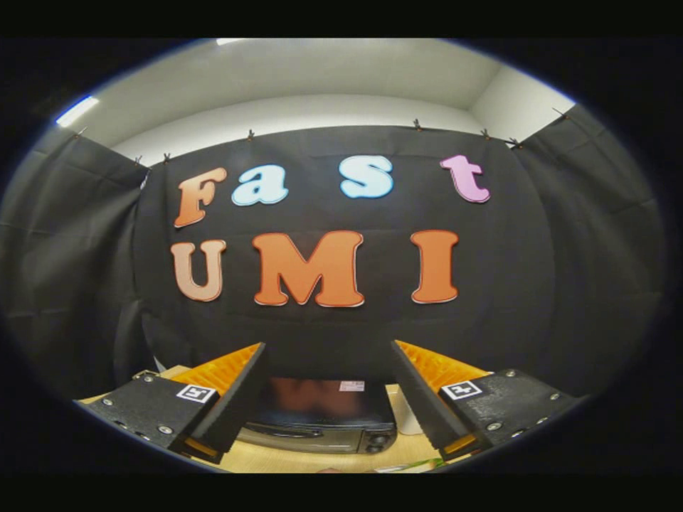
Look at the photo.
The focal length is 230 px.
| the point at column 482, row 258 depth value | 68cm. |
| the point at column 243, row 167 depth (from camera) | 72cm. |
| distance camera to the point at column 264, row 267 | 68cm. |
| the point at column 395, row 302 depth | 66cm. |
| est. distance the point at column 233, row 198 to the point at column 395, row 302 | 65cm. |
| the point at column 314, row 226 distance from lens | 69cm. |
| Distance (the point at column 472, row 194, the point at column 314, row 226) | 58cm. |
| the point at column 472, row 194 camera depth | 72cm. |
